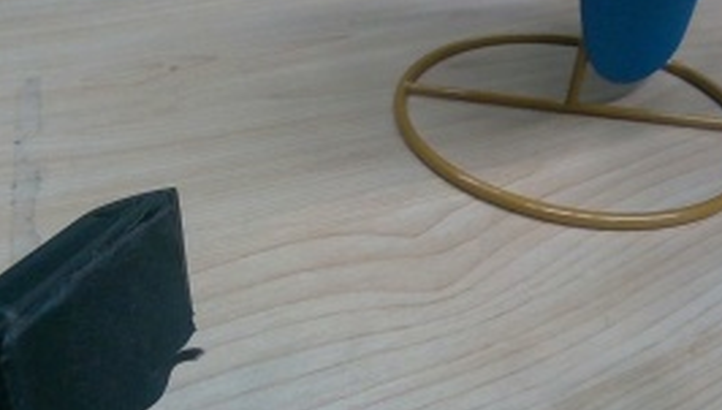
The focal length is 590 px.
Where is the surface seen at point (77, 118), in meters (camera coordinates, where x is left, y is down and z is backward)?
(0.121, -0.037, -0.264)

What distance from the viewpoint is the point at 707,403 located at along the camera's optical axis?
0.147 meters

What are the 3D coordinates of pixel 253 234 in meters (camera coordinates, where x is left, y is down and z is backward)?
(0.035, 0.010, -0.203)

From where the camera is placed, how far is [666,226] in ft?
0.652

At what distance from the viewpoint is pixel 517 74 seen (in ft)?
0.945

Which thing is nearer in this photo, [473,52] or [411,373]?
[411,373]

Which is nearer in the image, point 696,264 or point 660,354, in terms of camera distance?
point 660,354

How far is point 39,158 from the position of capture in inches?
9.47

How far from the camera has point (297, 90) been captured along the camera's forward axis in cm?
28.0

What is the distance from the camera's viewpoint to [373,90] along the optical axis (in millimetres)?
278

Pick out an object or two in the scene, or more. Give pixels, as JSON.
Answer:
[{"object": "ring", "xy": [579, 128]}]

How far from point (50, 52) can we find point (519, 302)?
0.269m

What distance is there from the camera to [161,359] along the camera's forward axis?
0.288 ft

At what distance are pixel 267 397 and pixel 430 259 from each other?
67 millimetres

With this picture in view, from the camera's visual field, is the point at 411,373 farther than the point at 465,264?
No

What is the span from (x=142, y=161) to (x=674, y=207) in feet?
0.664

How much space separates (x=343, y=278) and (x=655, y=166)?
135 mm

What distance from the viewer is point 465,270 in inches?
7.35
